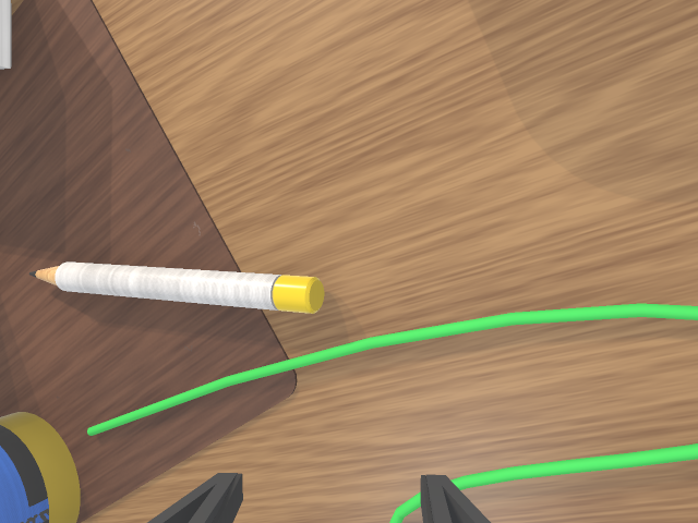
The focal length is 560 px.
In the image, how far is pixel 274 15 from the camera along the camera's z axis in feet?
0.635

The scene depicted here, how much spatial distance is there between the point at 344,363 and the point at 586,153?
0.331ft

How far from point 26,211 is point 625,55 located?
0.244 m

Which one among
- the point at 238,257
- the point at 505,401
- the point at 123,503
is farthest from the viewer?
the point at 123,503

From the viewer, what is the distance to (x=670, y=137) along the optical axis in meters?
0.144

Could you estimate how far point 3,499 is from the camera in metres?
0.226

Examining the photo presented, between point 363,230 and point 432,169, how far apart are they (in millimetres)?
30

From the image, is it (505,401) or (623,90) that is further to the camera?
(505,401)

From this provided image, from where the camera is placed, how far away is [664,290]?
0.484 ft

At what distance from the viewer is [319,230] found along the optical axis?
19.2 cm

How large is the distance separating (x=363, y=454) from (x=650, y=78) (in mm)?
143

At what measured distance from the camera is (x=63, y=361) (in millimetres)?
252

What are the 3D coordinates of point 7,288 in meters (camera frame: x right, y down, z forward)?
(-0.157, 0.012, 0.265)

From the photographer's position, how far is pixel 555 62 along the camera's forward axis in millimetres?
155

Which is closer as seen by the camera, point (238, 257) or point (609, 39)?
point (609, 39)

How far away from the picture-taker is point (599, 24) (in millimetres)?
150

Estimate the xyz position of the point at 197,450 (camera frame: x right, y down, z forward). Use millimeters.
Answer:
(-59, 74, 222)
